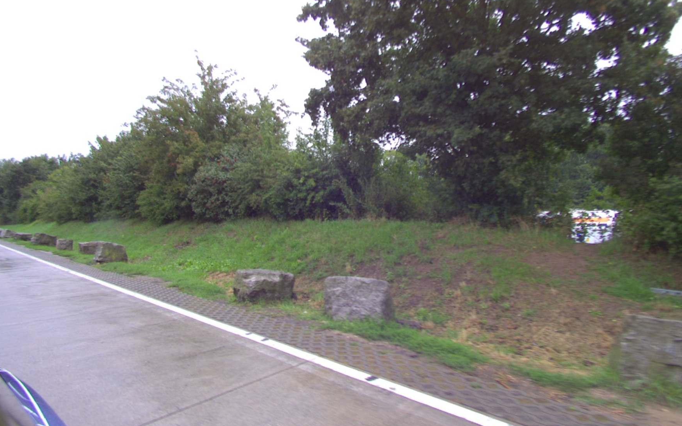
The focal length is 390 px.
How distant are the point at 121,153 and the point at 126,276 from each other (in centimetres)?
1364

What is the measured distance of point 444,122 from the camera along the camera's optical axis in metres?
7.70

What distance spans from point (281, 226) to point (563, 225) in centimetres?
784

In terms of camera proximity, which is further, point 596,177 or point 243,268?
point 243,268

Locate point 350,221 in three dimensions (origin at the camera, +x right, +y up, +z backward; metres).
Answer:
(0.27, -0.25, -11.17)

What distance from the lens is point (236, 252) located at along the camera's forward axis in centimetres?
1171

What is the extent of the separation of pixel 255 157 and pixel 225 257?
429cm

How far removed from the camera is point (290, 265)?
9.64 metres

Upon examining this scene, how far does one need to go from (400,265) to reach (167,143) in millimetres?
14519

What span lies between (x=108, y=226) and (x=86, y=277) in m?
15.8

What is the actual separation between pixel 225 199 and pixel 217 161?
2048mm

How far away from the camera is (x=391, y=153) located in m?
15.0

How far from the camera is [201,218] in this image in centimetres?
1744

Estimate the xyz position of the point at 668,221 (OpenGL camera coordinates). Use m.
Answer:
(5.31, -0.13, -6.30)

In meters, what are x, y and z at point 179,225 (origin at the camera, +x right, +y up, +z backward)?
(-7.29, -0.55, -17.51)

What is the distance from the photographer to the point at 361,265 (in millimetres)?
8650

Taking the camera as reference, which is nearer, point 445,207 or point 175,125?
point 445,207

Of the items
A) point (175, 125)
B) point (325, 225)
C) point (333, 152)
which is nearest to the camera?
point (325, 225)

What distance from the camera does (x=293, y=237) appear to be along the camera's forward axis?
11.2 meters

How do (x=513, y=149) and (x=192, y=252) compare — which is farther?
(x=192, y=252)

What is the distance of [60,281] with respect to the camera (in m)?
8.72

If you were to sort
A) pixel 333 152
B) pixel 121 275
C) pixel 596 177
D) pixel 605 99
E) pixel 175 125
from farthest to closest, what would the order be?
pixel 175 125 → pixel 333 152 → pixel 121 275 → pixel 596 177 → pixel 605 99

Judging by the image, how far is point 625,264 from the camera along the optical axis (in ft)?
21.3
